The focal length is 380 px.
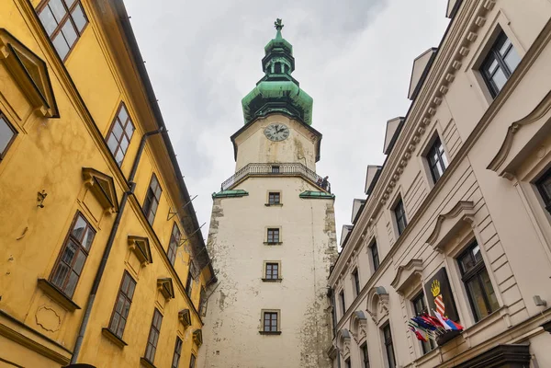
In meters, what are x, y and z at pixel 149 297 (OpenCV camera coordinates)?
(-3.90, 3.50, 11.62)

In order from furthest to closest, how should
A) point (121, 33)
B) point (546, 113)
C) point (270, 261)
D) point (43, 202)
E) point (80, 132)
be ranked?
point (270, 261)
point (121, 33)
point (80, 132)
point (43, 202)
point (546, 113)

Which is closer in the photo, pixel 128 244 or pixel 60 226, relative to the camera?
pixel 60 226

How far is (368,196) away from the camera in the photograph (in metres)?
13.6

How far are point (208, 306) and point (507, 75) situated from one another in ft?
61.1

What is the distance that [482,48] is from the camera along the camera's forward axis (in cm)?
750

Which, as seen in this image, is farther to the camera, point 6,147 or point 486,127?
point 486,127

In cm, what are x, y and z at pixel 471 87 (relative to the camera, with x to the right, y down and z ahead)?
(405, -198, 776)

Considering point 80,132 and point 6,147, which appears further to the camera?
point 80,132

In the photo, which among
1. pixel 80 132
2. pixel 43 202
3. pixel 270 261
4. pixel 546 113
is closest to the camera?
pixel 546 113

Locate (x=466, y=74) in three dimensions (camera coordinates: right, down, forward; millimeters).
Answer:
(4061, -2308, 7973)

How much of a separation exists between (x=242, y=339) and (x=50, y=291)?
15119 mm

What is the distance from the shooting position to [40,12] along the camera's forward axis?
647 cm

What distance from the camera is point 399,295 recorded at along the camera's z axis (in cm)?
1057

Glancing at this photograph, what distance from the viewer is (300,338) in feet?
66.2

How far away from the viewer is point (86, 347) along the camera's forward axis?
26.1 feet

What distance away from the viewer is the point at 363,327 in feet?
43.8

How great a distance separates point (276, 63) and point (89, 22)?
3496cm

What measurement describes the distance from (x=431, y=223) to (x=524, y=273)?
3.27 meters

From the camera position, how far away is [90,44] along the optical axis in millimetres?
8188

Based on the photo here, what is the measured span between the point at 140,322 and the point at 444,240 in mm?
8517

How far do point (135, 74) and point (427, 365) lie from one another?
1025cm

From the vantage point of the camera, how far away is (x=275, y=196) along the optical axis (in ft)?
85.1
